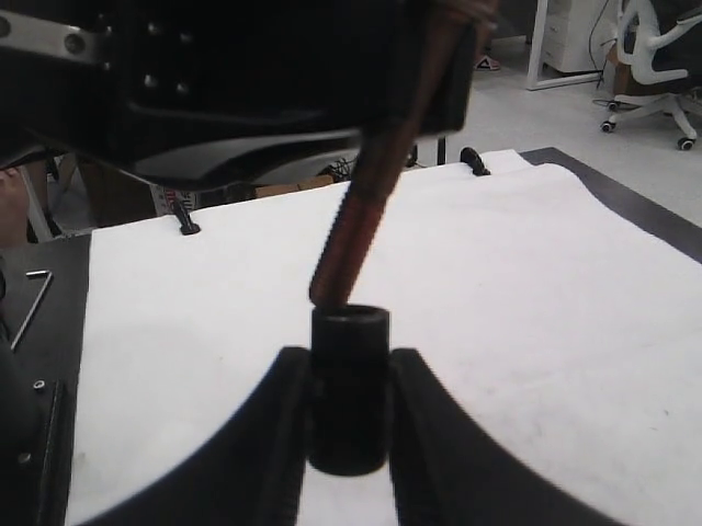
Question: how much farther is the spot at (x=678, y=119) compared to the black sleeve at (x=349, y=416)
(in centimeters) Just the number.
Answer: 252.9

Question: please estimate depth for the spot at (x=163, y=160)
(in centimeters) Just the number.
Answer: 12.9

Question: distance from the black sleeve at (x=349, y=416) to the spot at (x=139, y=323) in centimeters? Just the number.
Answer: 45.4

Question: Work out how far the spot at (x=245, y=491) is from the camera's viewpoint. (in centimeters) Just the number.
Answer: 6.6

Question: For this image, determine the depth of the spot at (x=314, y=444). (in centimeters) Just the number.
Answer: 10.8

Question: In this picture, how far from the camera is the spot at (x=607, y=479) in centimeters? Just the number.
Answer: 35.6

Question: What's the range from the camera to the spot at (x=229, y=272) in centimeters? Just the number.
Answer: 57.8

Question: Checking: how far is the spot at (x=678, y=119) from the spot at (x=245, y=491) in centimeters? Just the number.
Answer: 309.3

